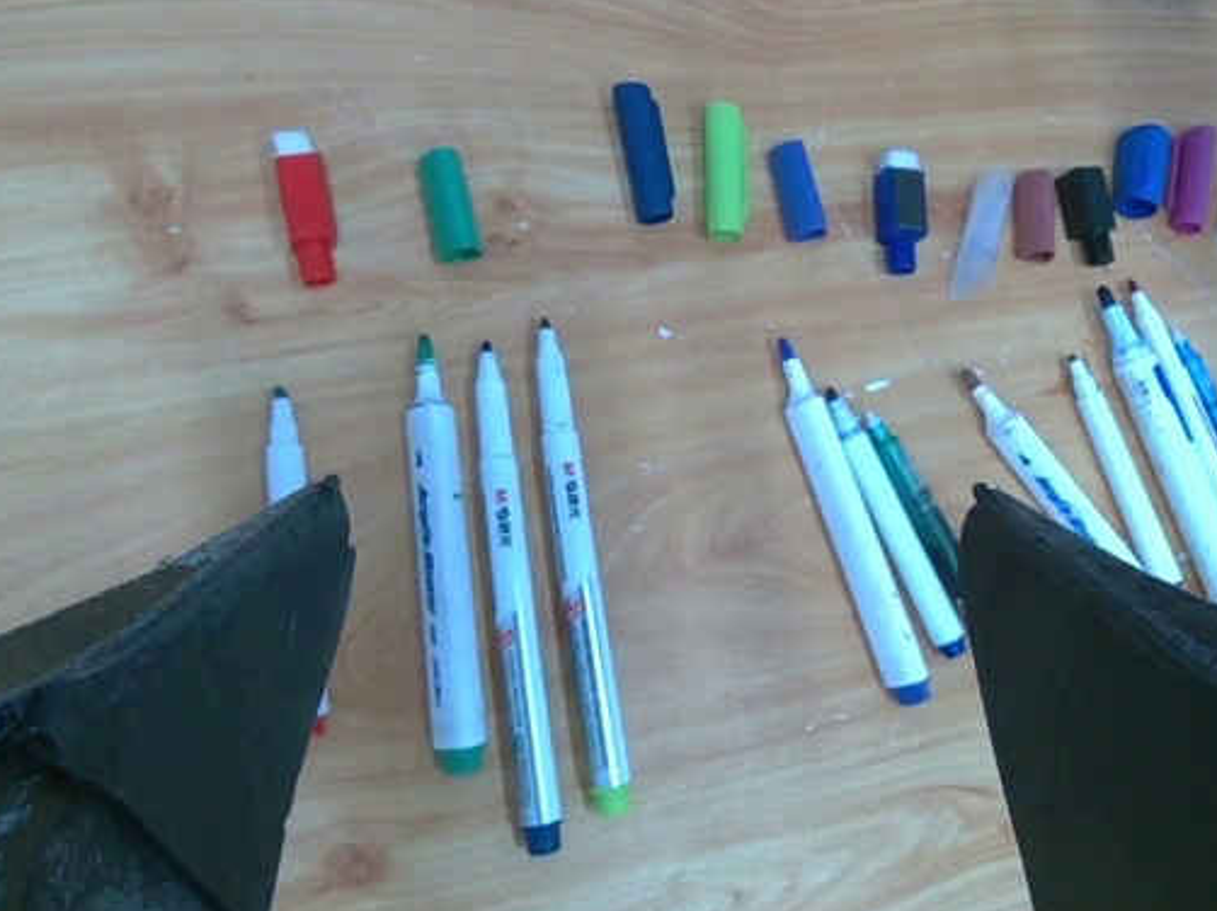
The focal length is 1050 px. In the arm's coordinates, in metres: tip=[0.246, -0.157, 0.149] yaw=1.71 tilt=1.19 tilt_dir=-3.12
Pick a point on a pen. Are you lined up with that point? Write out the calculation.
Pen: at (551, 367)
Spot straight below the gripper: (502, 589)
Gap right in the image ≈ 0.010 m
Gap up in the image ≈ 0.060 m
Image right, in the arm's axes = (cos(yaw), sin(yaw)) = (cos(1.71), sin(1.71)) = (-0.139, 0.990)
Image up, in the arm's axes = (-sin(yaw), cos(yaw)) = (-0.990, -0.139)
Move = gap right × image right + gap up × image up = 0.010 × (-0.139, 0.990) + 0.060 × (-0.990, -0.139) = (-0.061, 0.002) m
Target = tip + move = (0.246, -0.157) + (-0.061, 0.002) = (0.185, -0.155) m
Distance to move = √((-0.061)² + 0.002²) = 0.061 m
Lined up (within 0.02 m)? 0.061 ≥ 0.02, so no
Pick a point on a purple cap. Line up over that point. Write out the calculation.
Purple cap: at (1201, 141)
Spot straight below the gripper: (502, 589)
Gap right in the image ≈ 0.245 m
Gap up in the image ≈ 0.171 m
Image right, in the arm's axes = (cos(yaw), sin(yaw)) = (cos(1.71), sin(1.71)) = (-0.139, 0.990)
Image up, in the arm's axes = (-sin(yaw), cos(yaw)) = (-0.990, -0.139)
Move = gap right × image right + gap up × image up = 0.245 × (-0.139, 0.990) + 0.171 × (-0.990, -0.139) = (-0.203, 0.219) m
Target = tip + move = (0.246, -0.157) + (-0.203, 0.219) = (0.043, 0.062) m
Distance to move = √((-0.203)² + 0.219²) = 0.299 m
Lined up to begin with (within 0.02 m)? 0.299 ≥ 0.02, so no
